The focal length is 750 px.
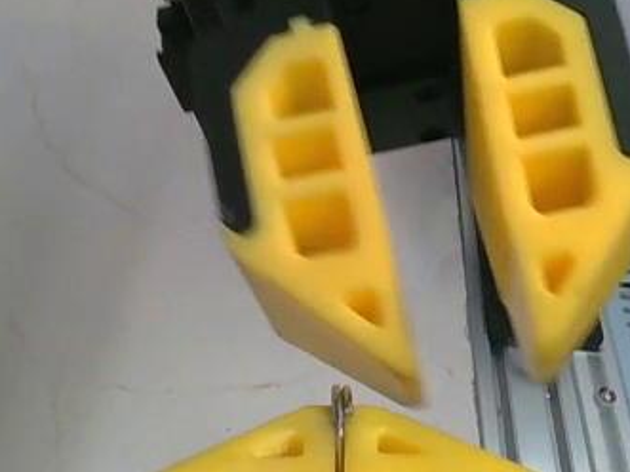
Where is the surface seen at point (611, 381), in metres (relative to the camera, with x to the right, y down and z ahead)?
(0.175, 0.085, 0.446)

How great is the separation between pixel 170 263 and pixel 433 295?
0.164m

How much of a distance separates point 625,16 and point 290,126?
0.318m

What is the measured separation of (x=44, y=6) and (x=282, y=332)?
576 millimetres

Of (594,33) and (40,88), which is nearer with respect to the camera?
(594,33)

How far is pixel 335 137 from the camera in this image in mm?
122

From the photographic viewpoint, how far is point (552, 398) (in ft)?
1.437

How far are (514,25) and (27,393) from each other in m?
0.353

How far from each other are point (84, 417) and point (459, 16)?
0.331 m

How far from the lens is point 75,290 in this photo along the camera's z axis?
44.4 centimetres

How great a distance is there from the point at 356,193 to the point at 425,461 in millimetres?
51

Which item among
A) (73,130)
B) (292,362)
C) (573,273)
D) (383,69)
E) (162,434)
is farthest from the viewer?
(73,130)

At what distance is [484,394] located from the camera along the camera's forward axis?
0.432 m

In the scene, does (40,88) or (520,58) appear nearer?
(520,58)

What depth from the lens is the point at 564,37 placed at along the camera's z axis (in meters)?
0.120

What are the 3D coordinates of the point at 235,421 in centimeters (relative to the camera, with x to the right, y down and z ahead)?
(-4.2, 9.6, 40.3)

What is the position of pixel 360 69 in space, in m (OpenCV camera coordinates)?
(0.010, -0.037, 0.163)

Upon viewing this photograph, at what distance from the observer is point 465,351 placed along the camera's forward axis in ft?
1.469

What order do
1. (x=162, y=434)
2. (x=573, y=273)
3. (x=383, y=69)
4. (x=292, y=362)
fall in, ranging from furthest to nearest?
(x=292, y=362)
(x=162, y=434)
(x=383, y=69)
(x=573, y=273)

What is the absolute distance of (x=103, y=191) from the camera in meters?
0.495

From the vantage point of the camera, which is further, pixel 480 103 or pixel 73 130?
pixel 73 130

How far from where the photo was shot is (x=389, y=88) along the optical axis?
0.545 feet

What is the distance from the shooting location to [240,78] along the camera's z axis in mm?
129
